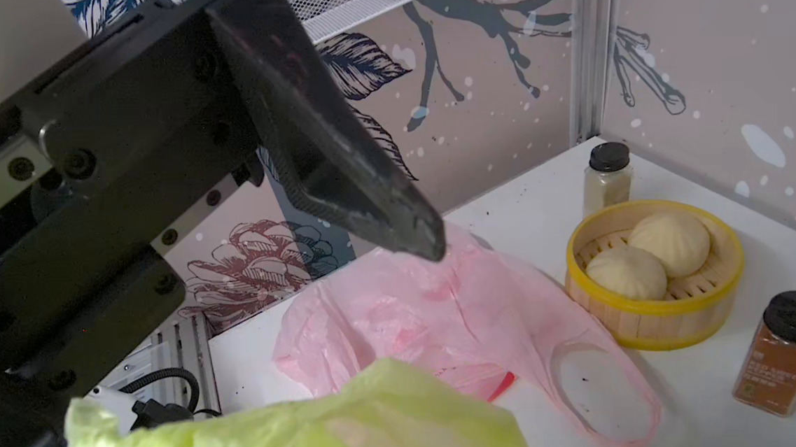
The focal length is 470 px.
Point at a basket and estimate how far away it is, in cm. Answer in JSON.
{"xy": [674, 321], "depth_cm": 46.9}
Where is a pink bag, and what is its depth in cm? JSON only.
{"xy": [469, 315], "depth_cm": 58.7}
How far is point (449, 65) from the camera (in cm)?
70.2
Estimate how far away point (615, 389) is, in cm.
48.5
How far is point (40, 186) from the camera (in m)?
0.126
